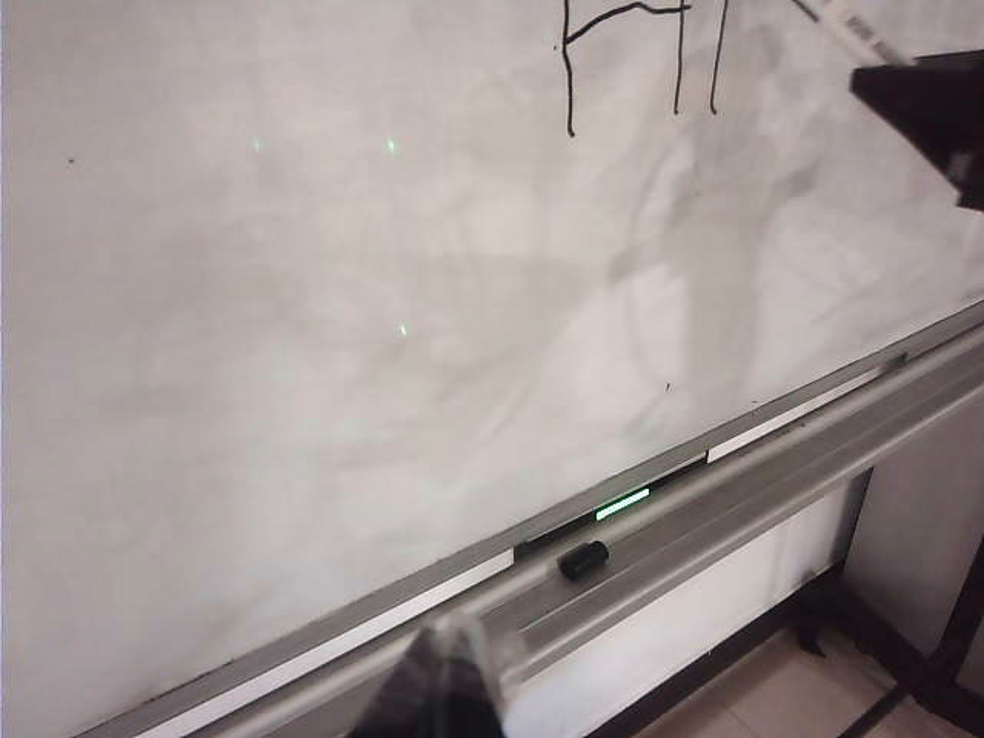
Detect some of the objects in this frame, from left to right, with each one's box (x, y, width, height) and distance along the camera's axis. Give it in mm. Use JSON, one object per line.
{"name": "whiteboard", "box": [3, 0, 981, 738], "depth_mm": 305}
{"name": "black marker cap", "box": [558, 541, 51, 40], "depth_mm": 469}

